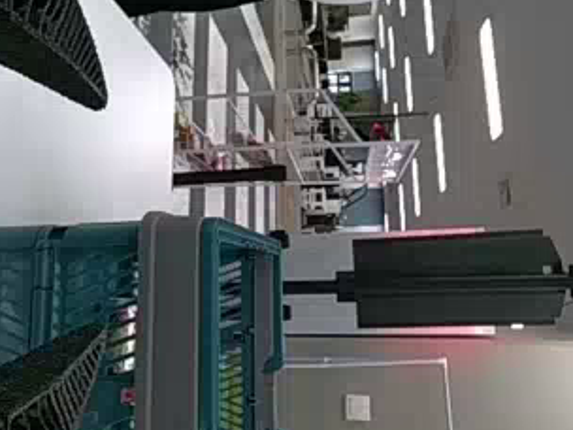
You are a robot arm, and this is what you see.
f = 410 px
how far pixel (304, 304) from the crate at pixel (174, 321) 2.05 m.
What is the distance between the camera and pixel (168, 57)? 2.79 m.
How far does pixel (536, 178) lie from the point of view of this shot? 3.38 m.
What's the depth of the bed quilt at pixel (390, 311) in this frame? Not in view.
